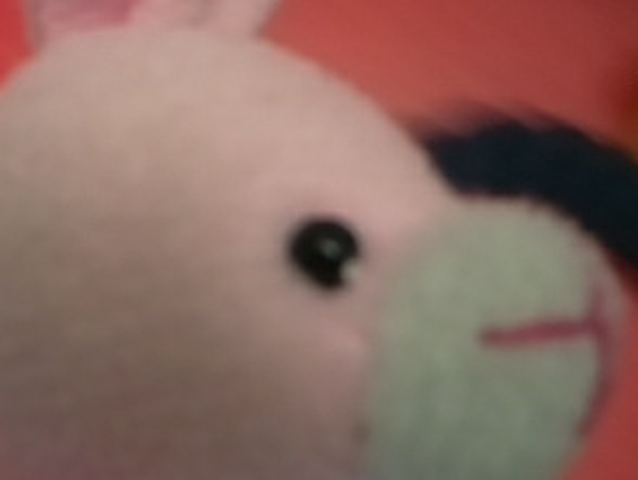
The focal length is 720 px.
Estimate how far from the lens point [404, 35] is. (Unit: inches) Round it. Just the number.

6

Distance of point [16, 35] from the lens, in inches? Round it. Just the number.

6

Checking: how far is point [432, 116] from my camera right now, in inches? Round it. Just the number.

6

What depth would a depth sensor at the camera report for point [550, 85], in inches? Round it. Just the number.

6

